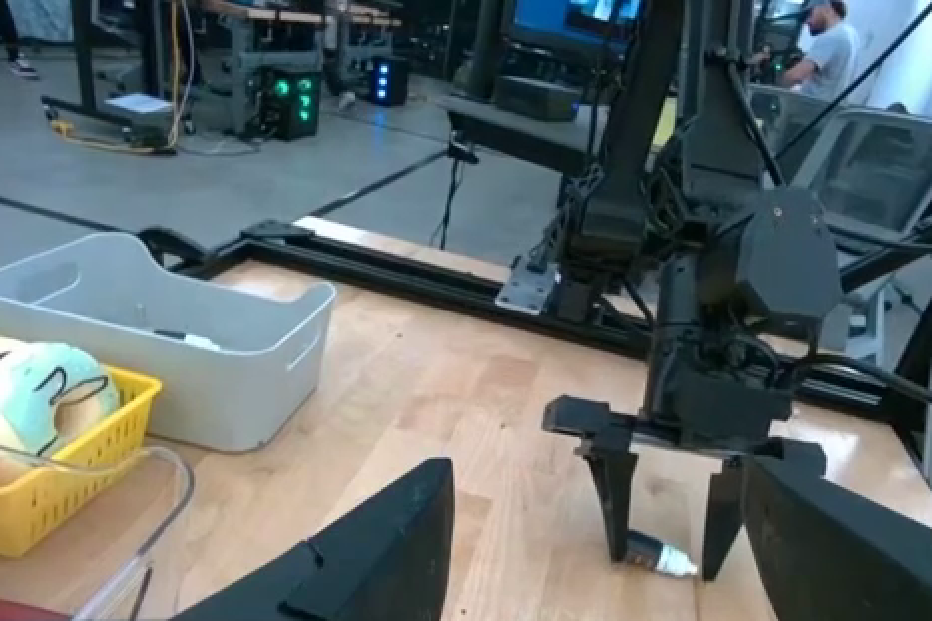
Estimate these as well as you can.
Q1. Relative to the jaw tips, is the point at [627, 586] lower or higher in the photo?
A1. lower

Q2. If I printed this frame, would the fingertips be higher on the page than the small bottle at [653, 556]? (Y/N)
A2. Y

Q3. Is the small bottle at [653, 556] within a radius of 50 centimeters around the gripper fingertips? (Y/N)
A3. Y

